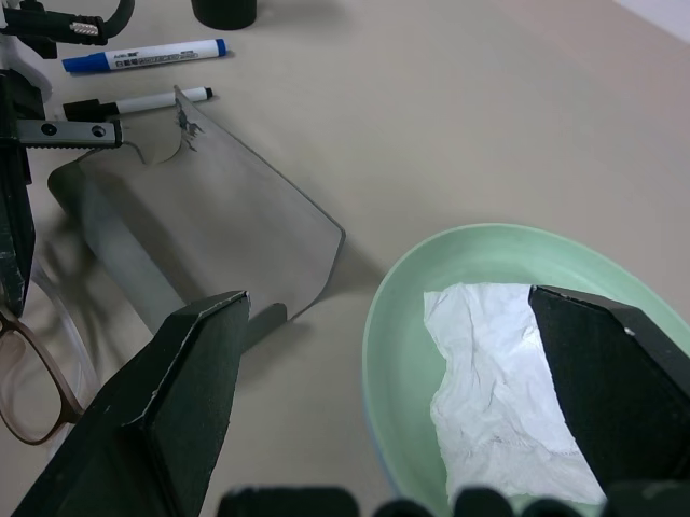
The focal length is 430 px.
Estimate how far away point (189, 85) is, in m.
0.341
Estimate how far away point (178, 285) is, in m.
0.237
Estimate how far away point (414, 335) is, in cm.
23.4
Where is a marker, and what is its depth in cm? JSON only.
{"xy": [133, 58], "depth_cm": 34.0}
